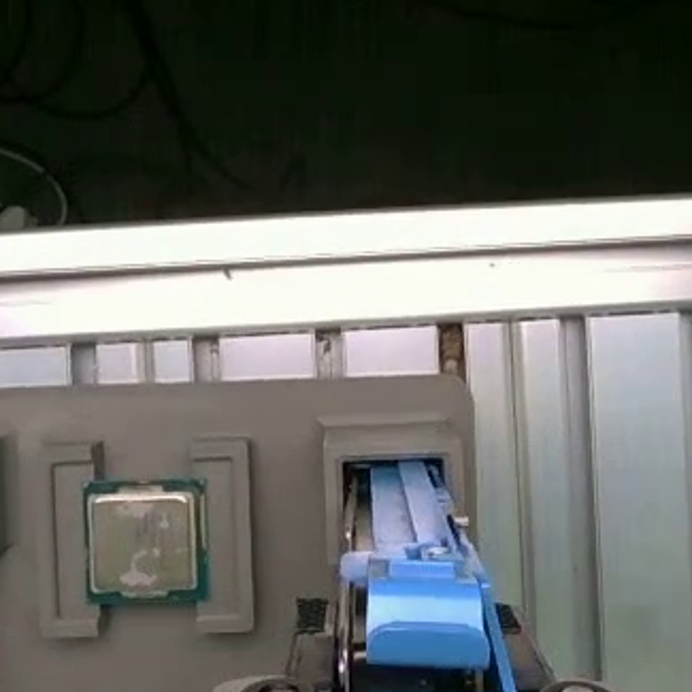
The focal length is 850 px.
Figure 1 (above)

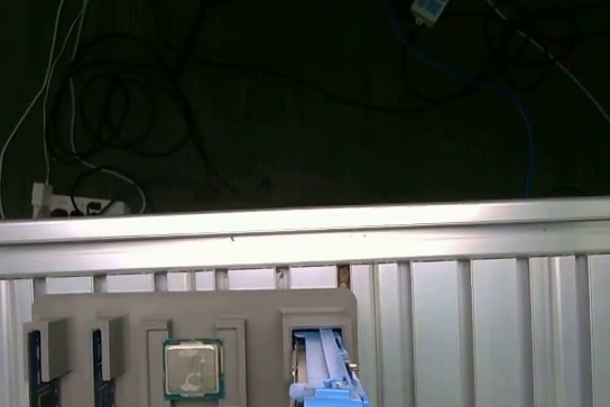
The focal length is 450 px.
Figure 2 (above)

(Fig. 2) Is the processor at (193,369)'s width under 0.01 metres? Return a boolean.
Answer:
False
